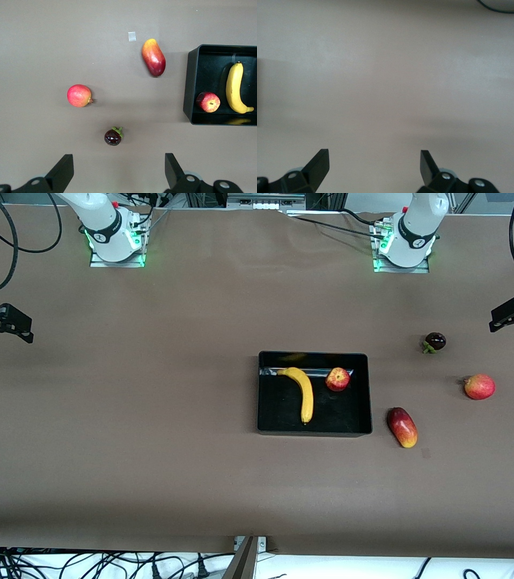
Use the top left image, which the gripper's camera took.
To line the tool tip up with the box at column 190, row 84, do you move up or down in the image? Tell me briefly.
Up, as the camera sees it.

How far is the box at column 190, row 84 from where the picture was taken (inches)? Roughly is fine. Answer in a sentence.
It's about 20 inches away.

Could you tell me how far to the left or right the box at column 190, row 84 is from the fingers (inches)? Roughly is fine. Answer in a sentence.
It's 8 inches right.

